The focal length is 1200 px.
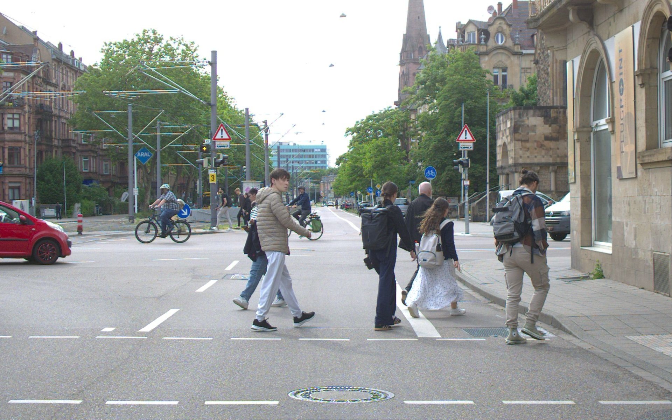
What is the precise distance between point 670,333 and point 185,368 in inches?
214

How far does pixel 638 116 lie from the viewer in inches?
701

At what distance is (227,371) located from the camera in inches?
399

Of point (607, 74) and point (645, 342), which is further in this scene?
point (607, 74)

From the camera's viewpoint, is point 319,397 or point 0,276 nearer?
point 319,397

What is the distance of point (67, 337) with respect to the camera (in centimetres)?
1260

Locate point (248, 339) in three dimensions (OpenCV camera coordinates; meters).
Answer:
(-0.89, 1.39, 12.55)

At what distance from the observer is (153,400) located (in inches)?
340

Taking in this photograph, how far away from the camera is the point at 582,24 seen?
2175 centimetres

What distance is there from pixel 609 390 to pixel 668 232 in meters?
7.71

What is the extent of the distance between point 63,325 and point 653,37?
8956 mm

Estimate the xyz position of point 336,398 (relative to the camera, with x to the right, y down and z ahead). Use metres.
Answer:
(0.02, 1.41, 8.82)

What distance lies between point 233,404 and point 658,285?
9.79 metres

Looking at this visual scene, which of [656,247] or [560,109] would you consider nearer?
[656,247]

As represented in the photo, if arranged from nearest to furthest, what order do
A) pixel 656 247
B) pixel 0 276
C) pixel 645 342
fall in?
pixel 645 342
pixel 656 247
pixel 0 276

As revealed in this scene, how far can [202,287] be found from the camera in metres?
20.0

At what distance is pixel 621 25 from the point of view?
18.8 m

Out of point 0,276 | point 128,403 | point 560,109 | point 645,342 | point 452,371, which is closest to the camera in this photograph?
point 128,403

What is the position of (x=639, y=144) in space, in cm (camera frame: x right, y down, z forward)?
(455, -91, 1784)

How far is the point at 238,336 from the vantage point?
1288cm

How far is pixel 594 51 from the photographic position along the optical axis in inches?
815

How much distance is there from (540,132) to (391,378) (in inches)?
2509

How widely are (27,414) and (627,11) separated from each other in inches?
501
